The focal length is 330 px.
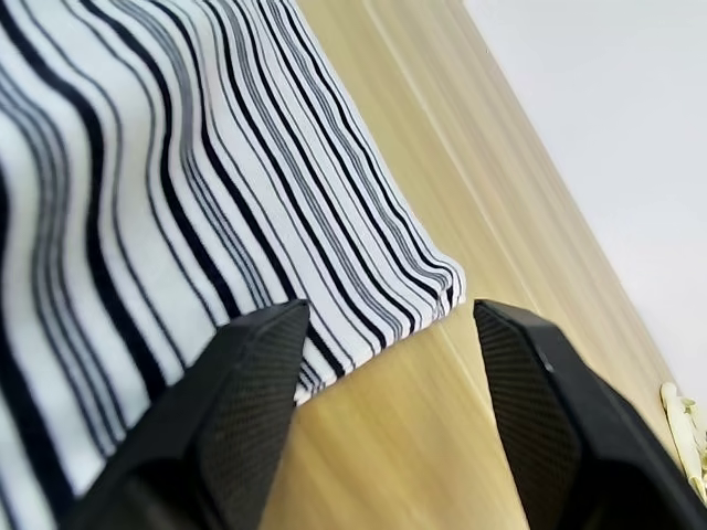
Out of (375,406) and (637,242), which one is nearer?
(375,406)

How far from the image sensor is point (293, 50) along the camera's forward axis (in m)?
0.166

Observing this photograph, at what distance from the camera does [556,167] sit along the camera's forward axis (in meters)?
0.510

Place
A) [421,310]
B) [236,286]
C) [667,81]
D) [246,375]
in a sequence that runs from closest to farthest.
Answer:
[246,375], [236,286], [421,310], [667,81]

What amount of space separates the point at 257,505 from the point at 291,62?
17.8cm

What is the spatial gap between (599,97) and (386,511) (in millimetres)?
567

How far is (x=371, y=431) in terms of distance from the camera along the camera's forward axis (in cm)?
11.5

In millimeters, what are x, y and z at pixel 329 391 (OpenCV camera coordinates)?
(-10, 35, 110)

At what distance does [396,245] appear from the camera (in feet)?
0.533

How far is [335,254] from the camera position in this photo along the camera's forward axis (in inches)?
5.30

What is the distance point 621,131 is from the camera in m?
0.450

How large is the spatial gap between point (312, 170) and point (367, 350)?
0.262 ft

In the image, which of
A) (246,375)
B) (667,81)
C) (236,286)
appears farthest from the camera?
(667,81)

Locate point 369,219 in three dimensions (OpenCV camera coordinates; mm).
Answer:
(5, -31, 158)

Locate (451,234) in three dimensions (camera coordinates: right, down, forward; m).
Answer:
(0.058, -0.031, 0.209)

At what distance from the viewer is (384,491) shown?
0.110m

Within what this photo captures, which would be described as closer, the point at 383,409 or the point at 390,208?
the point at 383,409

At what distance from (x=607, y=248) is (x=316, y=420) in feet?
1.905

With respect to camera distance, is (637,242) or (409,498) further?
(637,242)

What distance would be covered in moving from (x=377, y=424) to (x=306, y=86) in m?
0.156

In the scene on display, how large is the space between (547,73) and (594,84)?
64 mm

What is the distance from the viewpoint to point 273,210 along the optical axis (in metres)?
0.120

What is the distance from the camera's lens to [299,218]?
0.128 meters
